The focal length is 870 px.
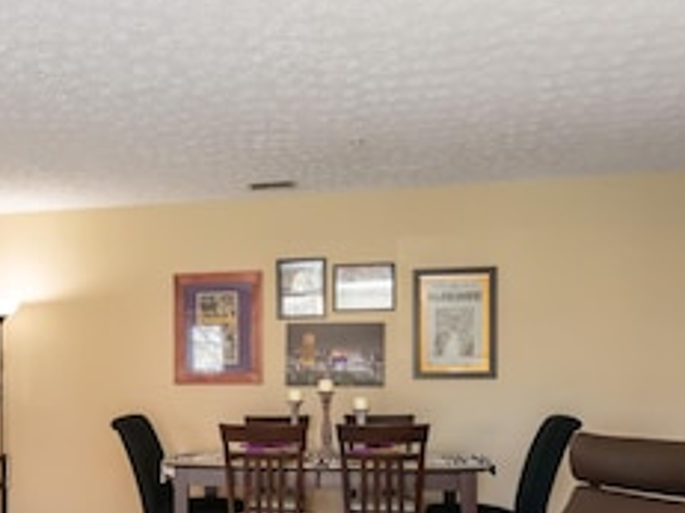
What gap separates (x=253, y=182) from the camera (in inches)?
208

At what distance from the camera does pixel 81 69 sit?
3.29m

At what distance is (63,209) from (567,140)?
2993 millimetres

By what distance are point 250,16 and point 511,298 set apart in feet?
10.2

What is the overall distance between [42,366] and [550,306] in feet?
10.4

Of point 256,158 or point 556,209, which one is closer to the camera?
point 256,158

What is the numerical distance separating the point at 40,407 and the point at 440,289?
268cm

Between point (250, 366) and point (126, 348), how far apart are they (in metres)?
0.84

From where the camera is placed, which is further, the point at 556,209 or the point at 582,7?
the point at 556,209

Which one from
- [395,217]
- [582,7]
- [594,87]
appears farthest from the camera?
[395,217]

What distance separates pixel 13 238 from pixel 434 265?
2743mm

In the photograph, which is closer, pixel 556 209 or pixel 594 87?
pixel 594 87

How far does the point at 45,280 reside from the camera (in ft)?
18.6

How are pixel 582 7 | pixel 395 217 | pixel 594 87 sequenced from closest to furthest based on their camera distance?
pixel 582 7 < pixel 594 87 < pixel 395 217

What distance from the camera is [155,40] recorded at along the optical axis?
3105 millimetres

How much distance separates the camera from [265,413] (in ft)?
18.3

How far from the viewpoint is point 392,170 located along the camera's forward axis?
5226mm

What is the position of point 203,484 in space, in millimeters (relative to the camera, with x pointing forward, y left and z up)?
(4305, 702, -1156)

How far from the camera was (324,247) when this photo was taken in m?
5.69

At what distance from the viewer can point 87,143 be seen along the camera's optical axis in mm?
4233

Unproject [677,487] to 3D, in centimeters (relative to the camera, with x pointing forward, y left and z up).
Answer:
(316, -105, -78)

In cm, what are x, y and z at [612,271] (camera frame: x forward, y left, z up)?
(567, -147, -14)

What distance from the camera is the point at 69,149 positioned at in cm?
431
